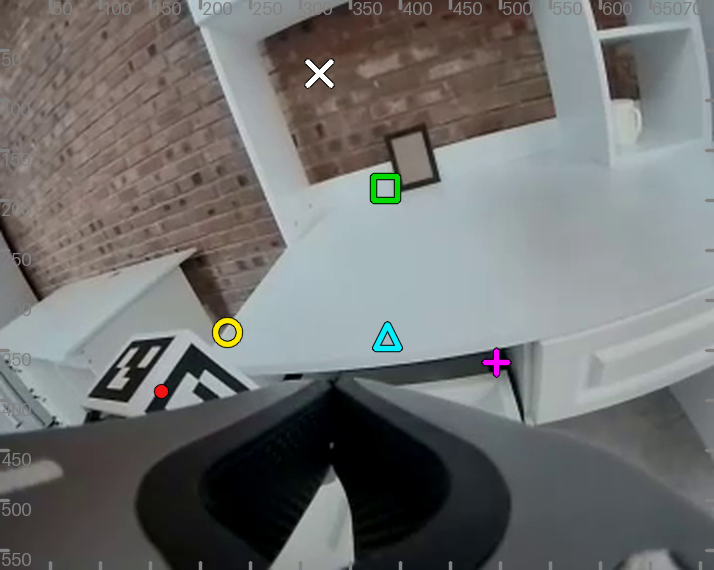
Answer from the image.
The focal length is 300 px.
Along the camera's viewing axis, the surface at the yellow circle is 43 centimetres out.
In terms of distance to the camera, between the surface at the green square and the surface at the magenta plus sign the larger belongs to the surface at the green square.
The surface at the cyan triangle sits 33 centimetres from the camera.
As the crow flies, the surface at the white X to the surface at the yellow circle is 70 centimetres.
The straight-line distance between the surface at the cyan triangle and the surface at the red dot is 23 centimetres.
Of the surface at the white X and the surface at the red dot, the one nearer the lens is the surface at the red dot.
